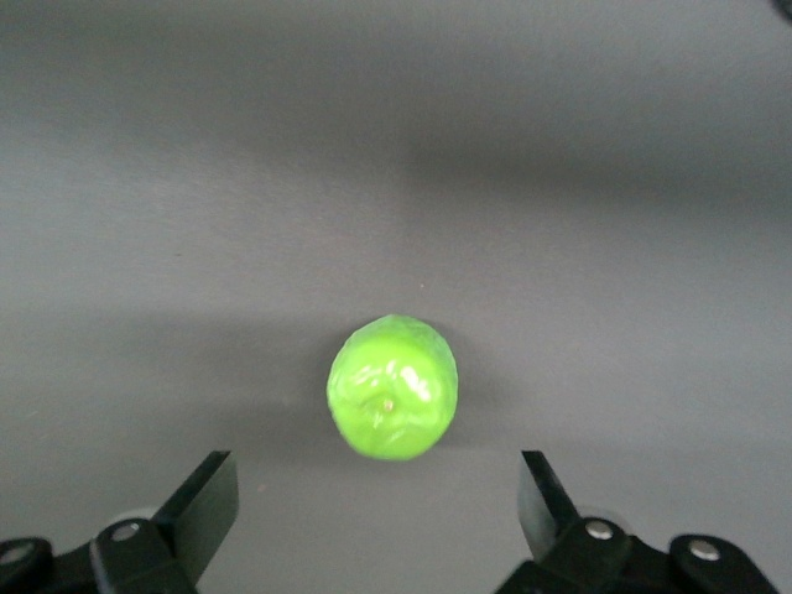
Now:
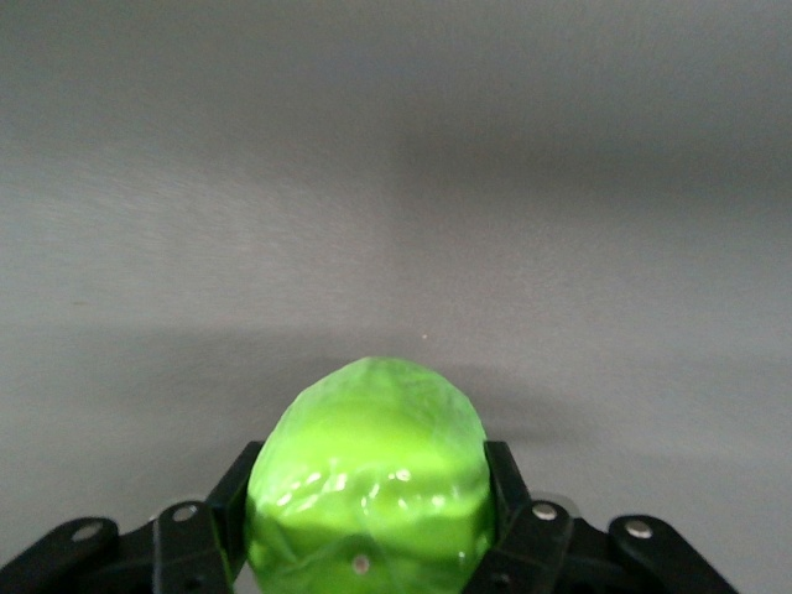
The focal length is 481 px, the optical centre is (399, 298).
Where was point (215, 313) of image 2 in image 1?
[273, 264]
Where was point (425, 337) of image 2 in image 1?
[419, 286]
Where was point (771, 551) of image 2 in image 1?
[650, 442]
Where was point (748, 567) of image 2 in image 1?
[634, 453]
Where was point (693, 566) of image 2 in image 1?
on the gripper
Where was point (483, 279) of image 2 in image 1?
[461, 247]
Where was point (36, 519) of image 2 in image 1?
[144, 403]
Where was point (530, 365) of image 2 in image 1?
[491, 309]
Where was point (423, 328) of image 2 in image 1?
[418, 280]
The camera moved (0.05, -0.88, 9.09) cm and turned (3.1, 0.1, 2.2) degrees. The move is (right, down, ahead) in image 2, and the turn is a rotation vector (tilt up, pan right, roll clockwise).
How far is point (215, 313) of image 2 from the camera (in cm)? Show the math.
Match in image 1: (273, 264)
Lens distortion: small
Without the rotation = (273, 264) rotated by (-3.1, -0.1, -2.2) degrees = (272, 295)
Shift in x = 272 - 215 = 57 px
Pixels from centre = 272 - 399 = -127 px
Depth = (focal length * move right - pixels from centre * move ahead) / shift = (481 * 0.05 - (-127) * 9.09) / 57 = (24.05 - (-1154.43)) / 57 = 1178.48 / 57 = 20.7 cm
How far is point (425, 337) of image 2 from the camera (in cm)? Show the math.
Match in image 1: (419, 286)
Lens distortion: small
Without the rotation = (419, 286) rotated by (-3.1, -0.1, -2.2) degrees = (418, 311)
Shift in y = 311 - 337 = -26 px
Pixels from centre = 311 - 298 = 13 px
Depth = (focal length * move down - pixels from centre * move ahead) / shift = (481 * (-0.88) - 13 * 9.09) / (-26) = (-423.28 - 118.17) / (-26) = -541.45 / (-26) = 20.8 cm
